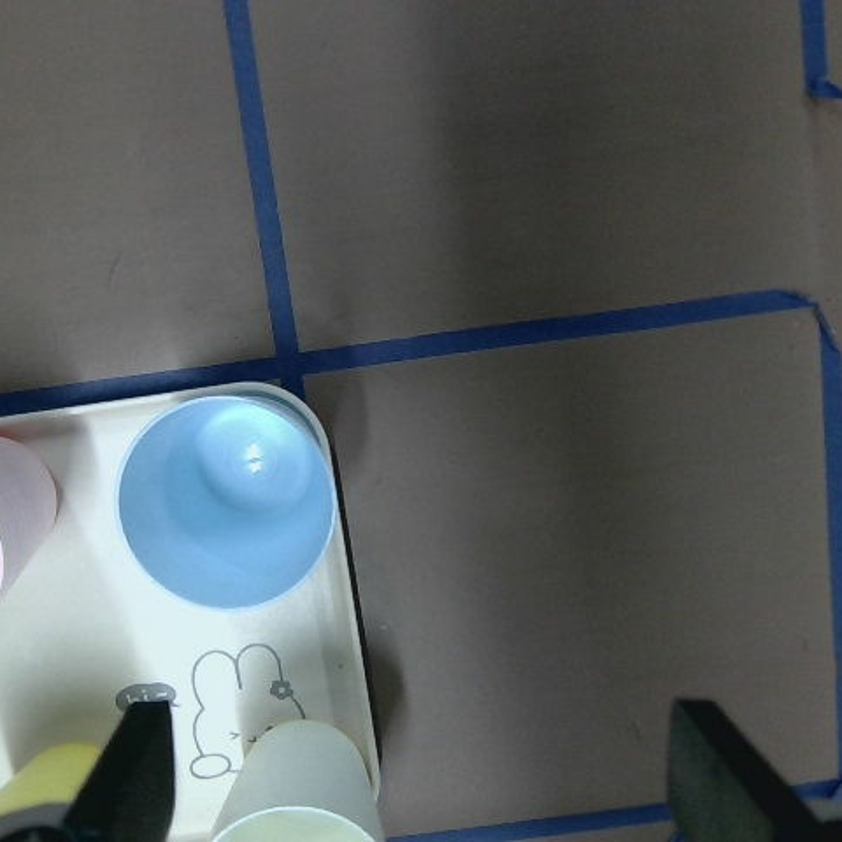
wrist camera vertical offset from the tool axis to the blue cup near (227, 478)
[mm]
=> 10 mm up
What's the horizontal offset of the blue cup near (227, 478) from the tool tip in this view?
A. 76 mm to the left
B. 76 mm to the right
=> A. 76 mm to the left
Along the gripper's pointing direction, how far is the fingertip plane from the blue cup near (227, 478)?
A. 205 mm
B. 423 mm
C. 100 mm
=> A. 205 mm
